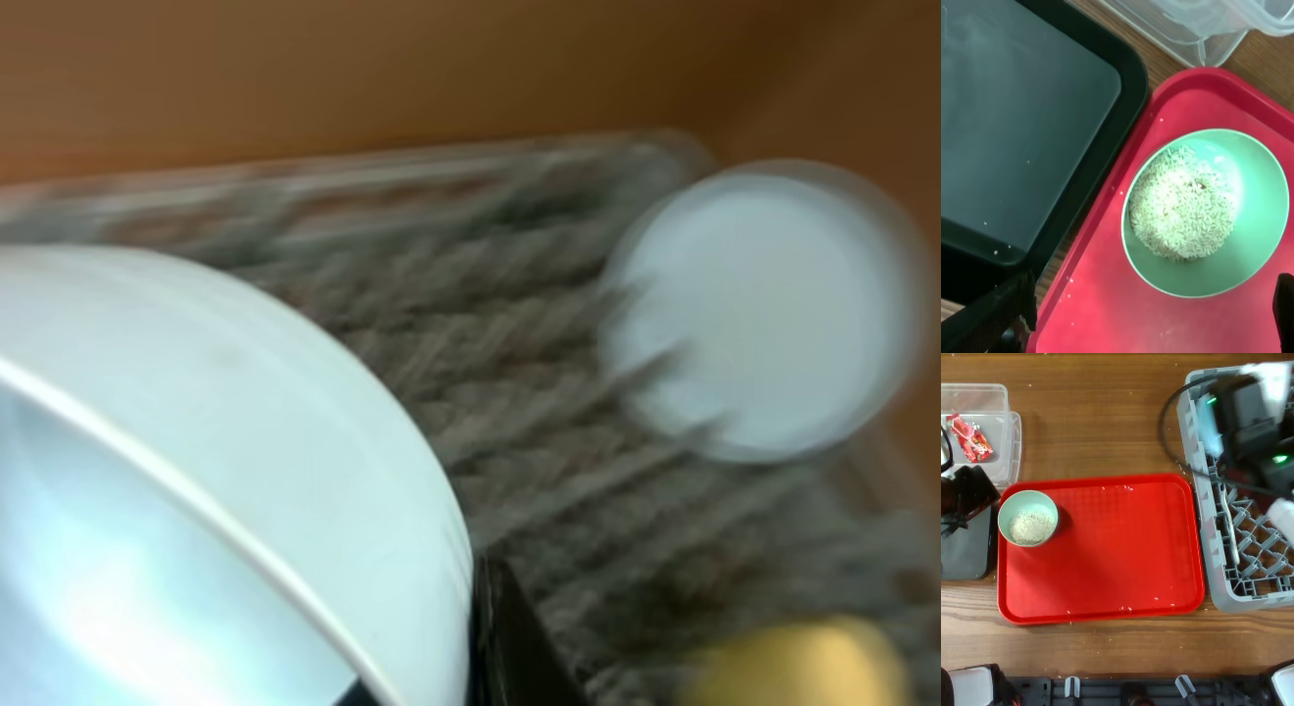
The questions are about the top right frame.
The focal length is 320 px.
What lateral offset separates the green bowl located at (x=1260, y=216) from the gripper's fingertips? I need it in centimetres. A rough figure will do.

8 right

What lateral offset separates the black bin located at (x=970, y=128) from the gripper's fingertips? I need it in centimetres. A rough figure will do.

12 left

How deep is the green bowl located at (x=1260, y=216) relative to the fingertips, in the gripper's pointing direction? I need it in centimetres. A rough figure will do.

13

